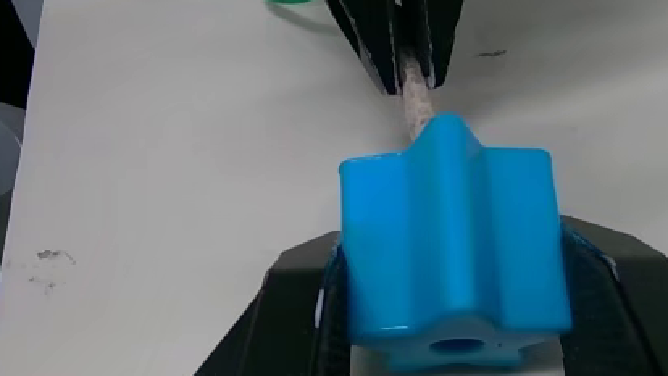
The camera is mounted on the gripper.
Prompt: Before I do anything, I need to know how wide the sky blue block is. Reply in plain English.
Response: Looks like 0.030 m.

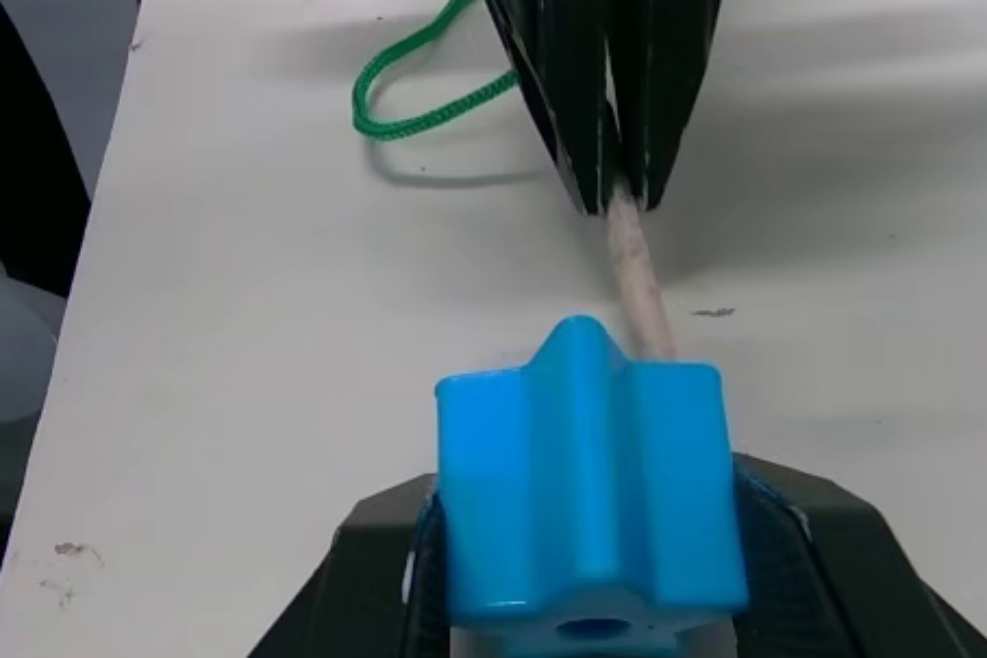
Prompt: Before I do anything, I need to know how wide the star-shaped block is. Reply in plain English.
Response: Looks like 0.030 m.

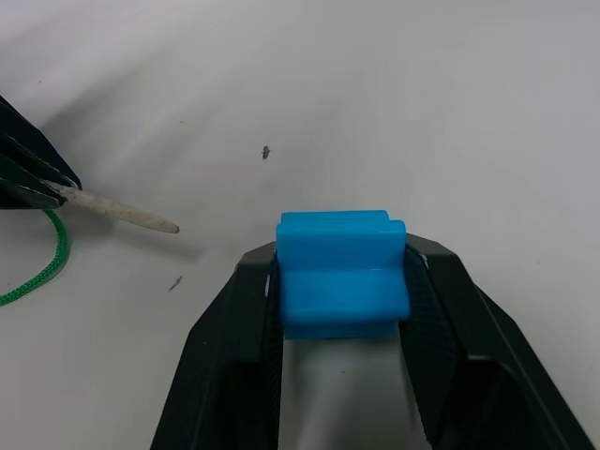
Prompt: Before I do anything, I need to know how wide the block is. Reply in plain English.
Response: Looks like 0.028 m.

